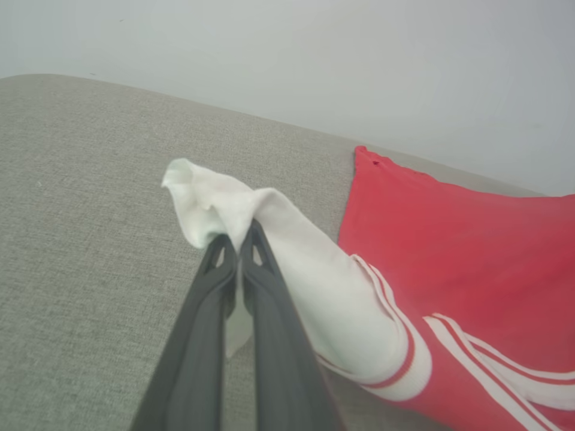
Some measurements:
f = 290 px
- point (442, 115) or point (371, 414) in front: point (371, 414)
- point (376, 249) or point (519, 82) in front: point (376, 249)
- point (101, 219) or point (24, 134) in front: point (101, 219)
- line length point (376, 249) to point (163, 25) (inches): 21.4
